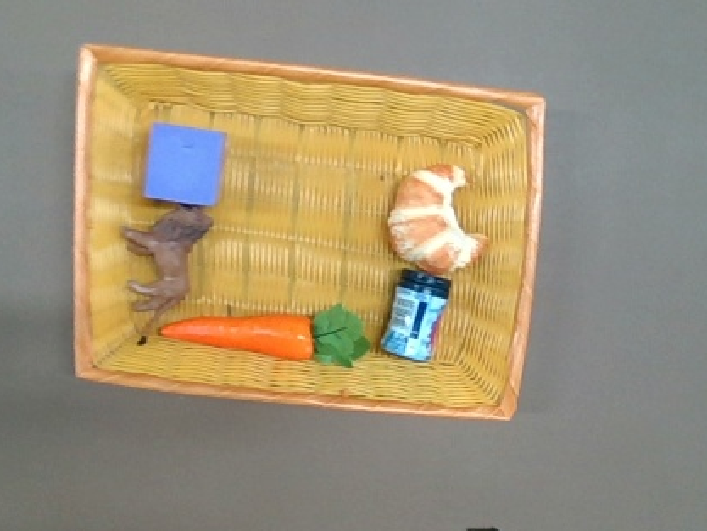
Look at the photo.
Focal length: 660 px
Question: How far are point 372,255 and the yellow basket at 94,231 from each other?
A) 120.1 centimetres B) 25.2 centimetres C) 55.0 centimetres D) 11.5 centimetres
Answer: B

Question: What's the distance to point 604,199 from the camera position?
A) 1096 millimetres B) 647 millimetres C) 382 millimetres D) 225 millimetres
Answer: B

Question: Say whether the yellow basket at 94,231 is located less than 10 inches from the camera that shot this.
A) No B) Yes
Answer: A

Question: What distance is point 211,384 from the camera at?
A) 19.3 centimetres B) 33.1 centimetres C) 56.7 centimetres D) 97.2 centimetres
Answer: C

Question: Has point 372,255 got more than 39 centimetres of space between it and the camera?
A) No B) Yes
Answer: B

